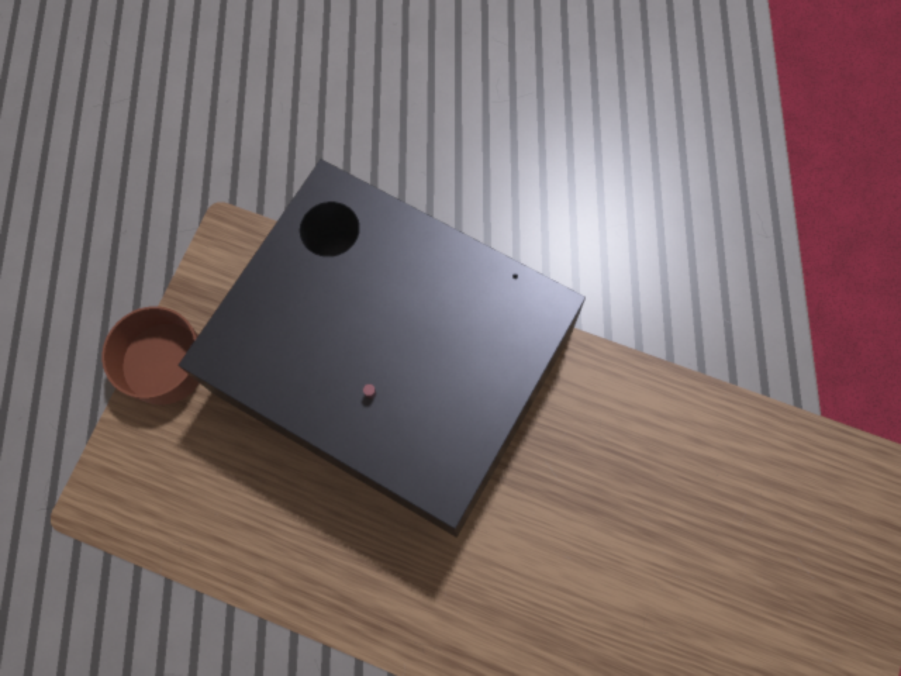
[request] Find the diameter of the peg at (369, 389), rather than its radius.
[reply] about 0.7 centimeters
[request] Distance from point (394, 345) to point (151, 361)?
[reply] about 20.0 centimeters
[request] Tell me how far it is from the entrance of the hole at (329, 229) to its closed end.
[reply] about 4.9 centimeters
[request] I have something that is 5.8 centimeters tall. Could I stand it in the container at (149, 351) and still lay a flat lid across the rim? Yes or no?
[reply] no
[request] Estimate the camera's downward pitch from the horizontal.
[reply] about 73°
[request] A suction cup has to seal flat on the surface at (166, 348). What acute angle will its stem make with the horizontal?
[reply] about 90°
